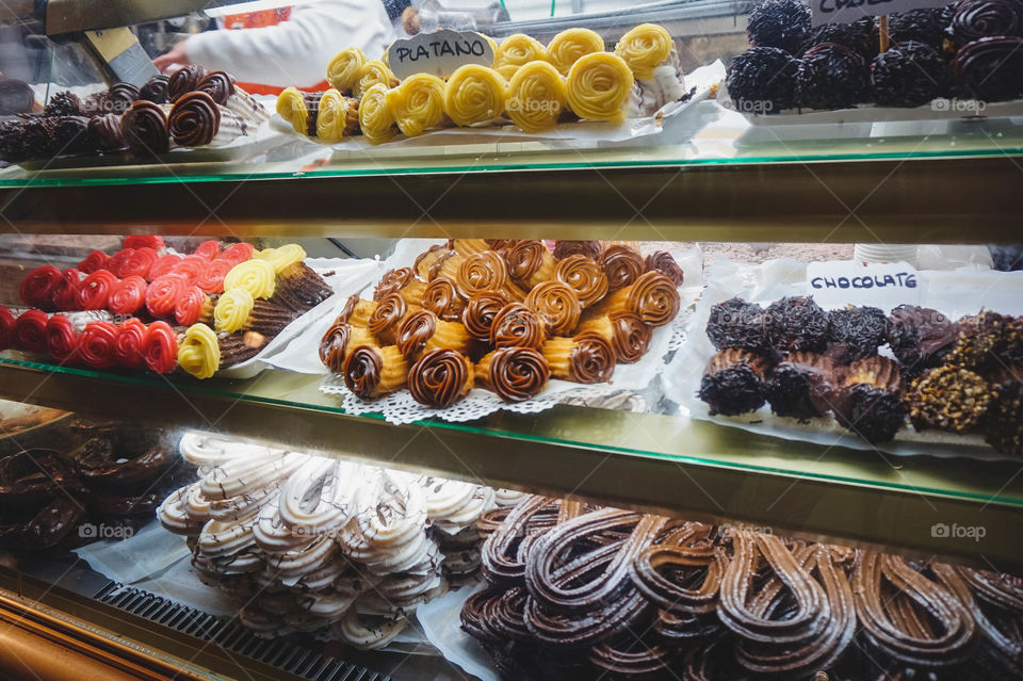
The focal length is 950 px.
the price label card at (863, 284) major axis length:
8.5 cm
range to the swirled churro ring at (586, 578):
78.1 cm
